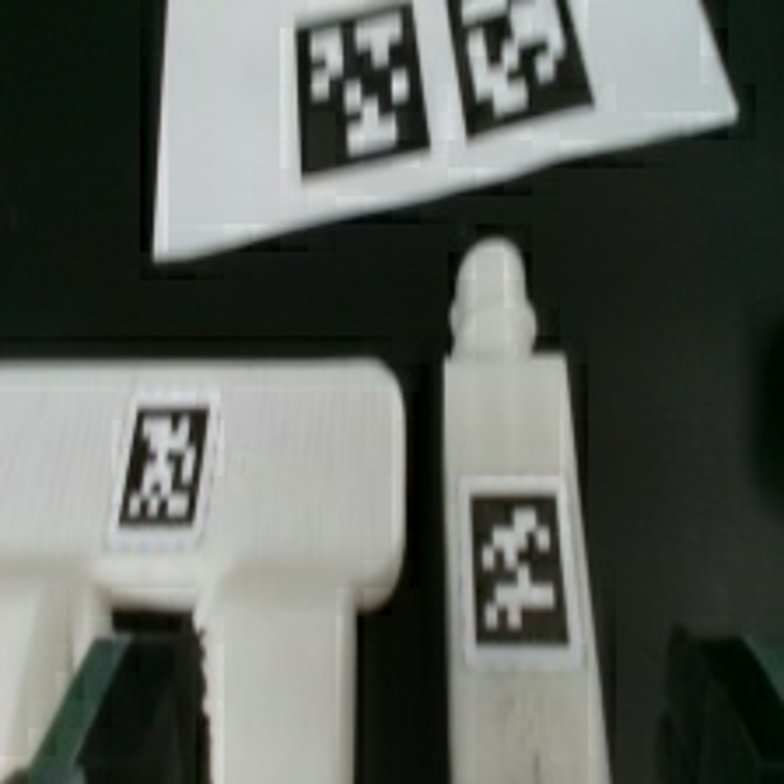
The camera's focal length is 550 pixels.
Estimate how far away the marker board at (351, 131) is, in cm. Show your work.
Real span ~ 19.8 cm
Edges: (159, 131), (698, 131)
Span in the image = 698 - 159 = 539 px
Depth = focal length * real span / span in the image = 550 * 19.8 / 539 = 20.2 cm
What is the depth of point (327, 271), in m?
0.187
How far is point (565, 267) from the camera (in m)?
0.183
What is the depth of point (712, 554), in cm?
15.2
